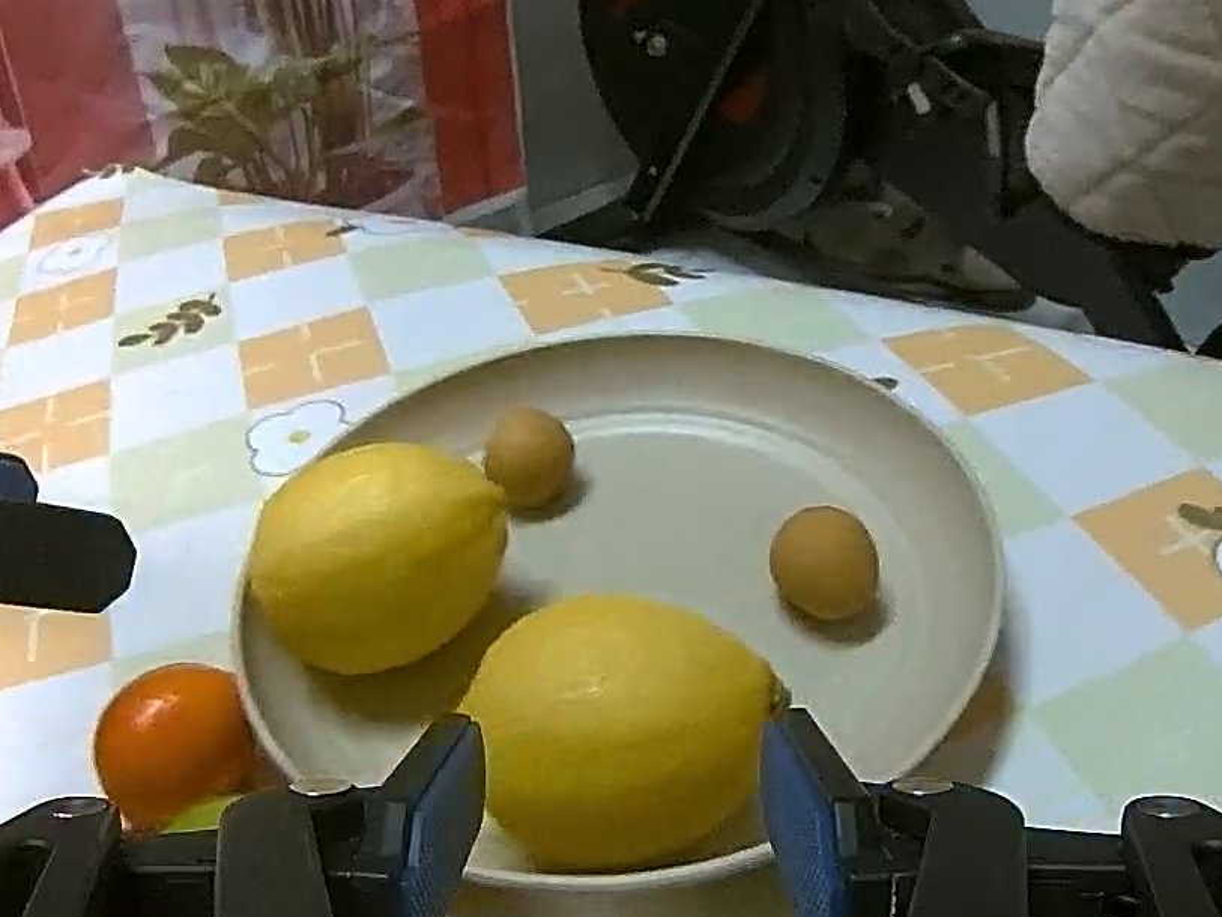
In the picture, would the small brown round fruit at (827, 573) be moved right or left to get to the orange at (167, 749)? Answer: left
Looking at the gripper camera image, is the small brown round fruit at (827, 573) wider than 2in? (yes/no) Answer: No
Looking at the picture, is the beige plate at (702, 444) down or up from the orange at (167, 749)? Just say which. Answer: up
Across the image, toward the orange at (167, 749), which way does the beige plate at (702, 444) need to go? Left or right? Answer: left
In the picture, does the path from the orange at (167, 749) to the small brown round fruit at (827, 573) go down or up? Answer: up
